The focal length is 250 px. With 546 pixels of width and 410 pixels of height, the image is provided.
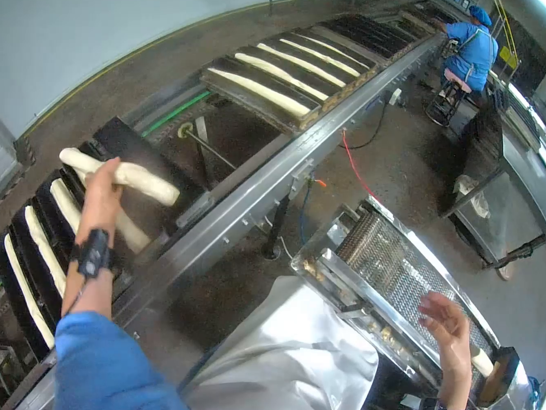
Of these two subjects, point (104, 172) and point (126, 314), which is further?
point (126, 314)

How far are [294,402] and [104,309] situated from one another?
29.6 cm

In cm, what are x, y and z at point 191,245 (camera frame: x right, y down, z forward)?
(-16.5, 8.1, 48.6)

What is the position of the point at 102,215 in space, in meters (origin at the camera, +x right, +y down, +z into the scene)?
(-0.260, 0.011, 0.321)

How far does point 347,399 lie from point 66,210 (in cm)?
80.2

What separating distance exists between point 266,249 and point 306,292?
25.68 inches

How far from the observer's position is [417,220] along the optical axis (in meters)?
1.567

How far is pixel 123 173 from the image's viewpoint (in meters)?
0.428

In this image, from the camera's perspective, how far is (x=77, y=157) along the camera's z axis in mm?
439

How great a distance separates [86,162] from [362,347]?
0.888 m

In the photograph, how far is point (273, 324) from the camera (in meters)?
0.518

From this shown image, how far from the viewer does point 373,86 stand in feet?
2.597

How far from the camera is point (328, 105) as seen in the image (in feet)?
2.150

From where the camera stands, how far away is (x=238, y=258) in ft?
4.261

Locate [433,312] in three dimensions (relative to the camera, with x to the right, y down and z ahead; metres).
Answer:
(0.289, 0.175, 0.344)

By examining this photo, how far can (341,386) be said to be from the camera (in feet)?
1.576

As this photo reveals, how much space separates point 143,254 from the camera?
0.417 metres

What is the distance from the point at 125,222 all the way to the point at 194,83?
1.589 ft

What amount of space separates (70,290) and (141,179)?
0.852 feet
